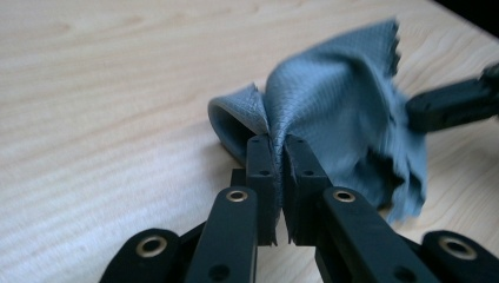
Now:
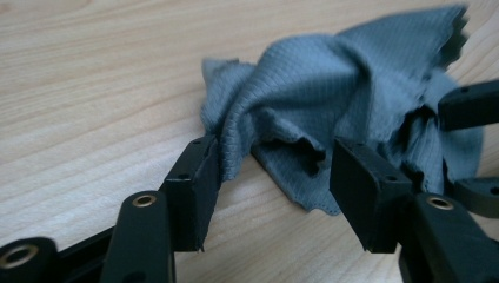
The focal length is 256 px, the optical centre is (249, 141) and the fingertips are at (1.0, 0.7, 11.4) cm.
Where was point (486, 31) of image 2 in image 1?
[419, 54]
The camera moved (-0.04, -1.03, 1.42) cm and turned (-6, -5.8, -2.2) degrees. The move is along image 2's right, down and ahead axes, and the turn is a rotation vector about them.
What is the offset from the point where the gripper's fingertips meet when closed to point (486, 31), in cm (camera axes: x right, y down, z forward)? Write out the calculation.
Match in image 1: (419, 54)
Lens distortion: small
Corrected for the turn = (419, 54) rotated by (6, 5.8, 2.2) degrees = (472, 22)
Shift in x = 472 - 486 = -14 px
Pixels from centre = 472 - 249 = 223 px
Depth = (focal length * move right - pixels from centre * move ahead) / shift = (256 * (-0.04) - 223 * 1.42) / (-14) = (-10.24 - 316.66) / (-14) = -326.9 / (-14) = 23.3 cm
Right of the camera ≈ 21.7 cm
Down from the camera ≈ -10.2 cm
From the fingertips = (right, down, depth) - fingertips = (21.7, -10.2, 23.3) - (1.0, 0.7, 11.4) = (20.7, -10.9, 11.9) cm
If I closed now, would that point be between the fingertips? no
